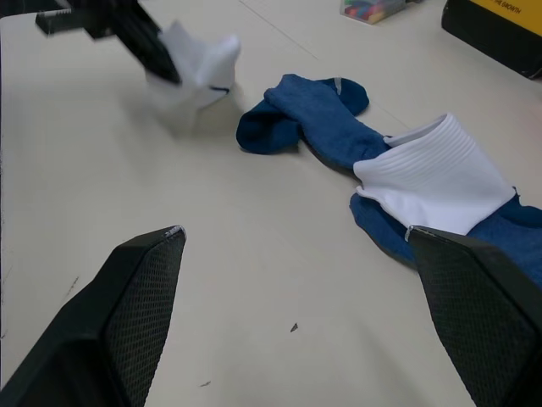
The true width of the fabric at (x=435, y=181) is 8 cm.
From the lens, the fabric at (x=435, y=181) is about 26 cm away.
